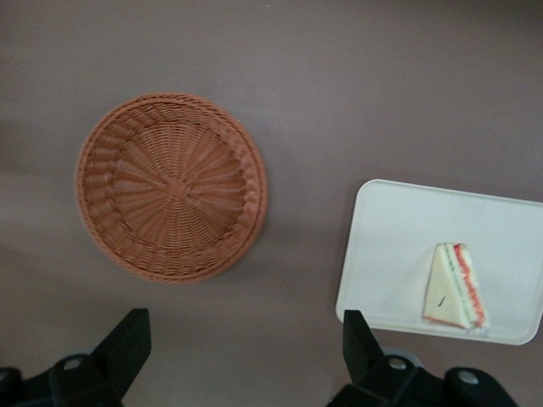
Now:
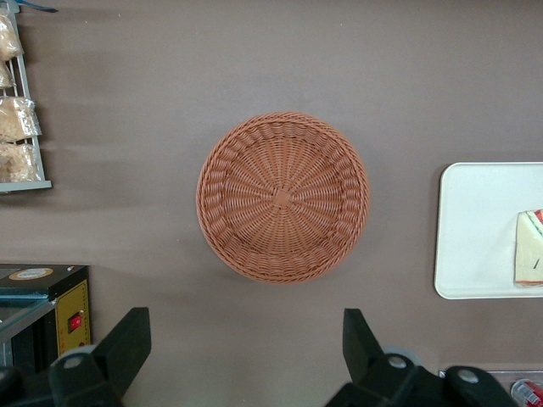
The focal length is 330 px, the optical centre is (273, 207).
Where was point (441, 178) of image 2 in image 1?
[357, 193]
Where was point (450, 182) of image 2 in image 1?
[367, 200]
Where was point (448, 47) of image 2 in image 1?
[384, 51]
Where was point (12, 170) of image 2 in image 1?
out of view
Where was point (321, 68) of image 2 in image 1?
[240, 51]
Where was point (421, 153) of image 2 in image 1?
[339, 163]
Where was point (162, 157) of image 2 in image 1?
[52, 123]
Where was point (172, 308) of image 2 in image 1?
[48, 290]
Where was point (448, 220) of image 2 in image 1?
[360, 240]
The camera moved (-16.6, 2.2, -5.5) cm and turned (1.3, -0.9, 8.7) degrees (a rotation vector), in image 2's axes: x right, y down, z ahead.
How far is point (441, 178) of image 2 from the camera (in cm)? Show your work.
Match in image 1: (357, 193)
Lens distortion: small
With the camera's turn undone = (357, 193) rotated by (-1.3, 0.9, -8.7) degrees = (360, 187)
Shift in x = 360 - 441 = -81 px
Pixels from centre = 360 - 273 = 87 px
Depth = (focal length * move right - pixels from centre * move ahead) / shift = (330 * (-16.6) - 87 * (-5.5)) / (-81) = (-5478 - (-478.5)) / (-81) = -4999.5 / (-81) = 61.7 cm
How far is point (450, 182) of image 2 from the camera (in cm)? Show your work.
Match in image 1: (367, 200)
Lens distortion: small
With the camera's turn undone = (367, 200) rotated by (-1.3, 0.9, -8.7) degrees = (371, 193)
Shift in x = 371 - 450 = -79 px
Pixels from centre = 371 - 273 = 98 px
Depth = (focal length * move right - pixels from centre * move ahead) / shift = (330 * (-16.6) - 98 * (-5.5)) / (-79) = (-5478 - (-539)) / (-79) = -4939 / (-79) = 62.5 cm
